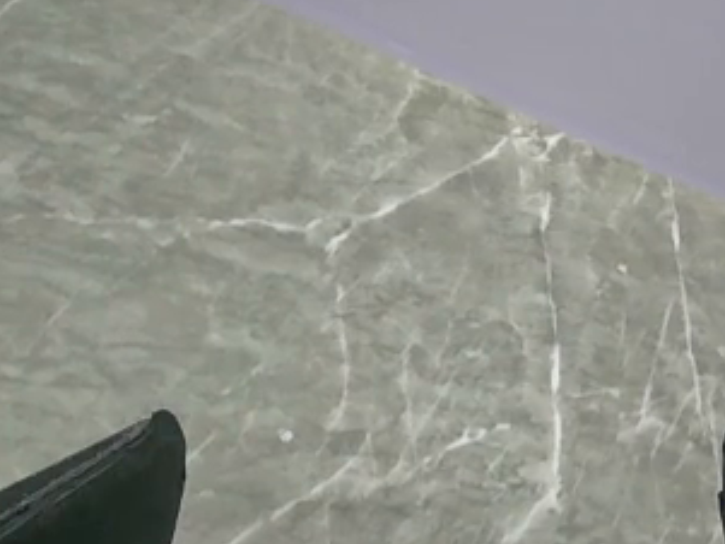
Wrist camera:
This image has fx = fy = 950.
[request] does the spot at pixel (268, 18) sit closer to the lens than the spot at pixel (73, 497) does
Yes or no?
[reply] No.
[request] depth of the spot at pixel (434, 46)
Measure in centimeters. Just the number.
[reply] 61.4
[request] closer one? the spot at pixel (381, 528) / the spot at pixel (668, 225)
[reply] spot at pixel (381, 528)
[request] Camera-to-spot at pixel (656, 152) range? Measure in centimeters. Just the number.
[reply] 63.9
